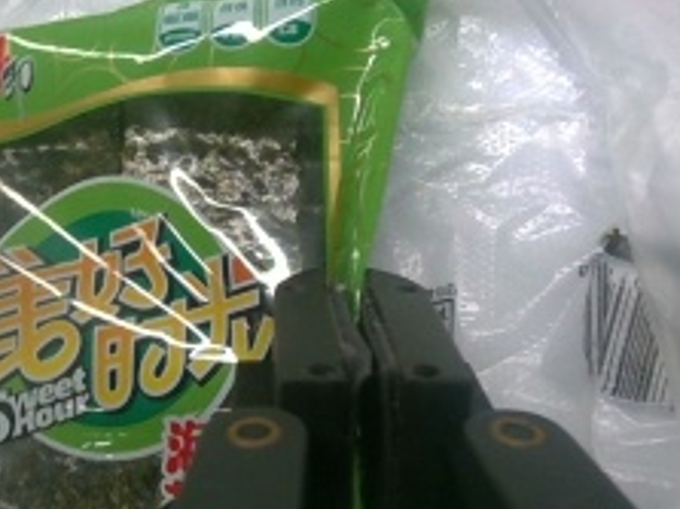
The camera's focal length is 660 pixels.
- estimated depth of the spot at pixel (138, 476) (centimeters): 9.6
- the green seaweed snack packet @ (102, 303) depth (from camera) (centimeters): 10.4
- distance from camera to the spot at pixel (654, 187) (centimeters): 11.6
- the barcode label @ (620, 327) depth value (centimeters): 11.2
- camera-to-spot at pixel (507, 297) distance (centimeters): 11.8
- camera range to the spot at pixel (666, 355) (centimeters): 10.9
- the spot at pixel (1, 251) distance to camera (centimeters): 10.9
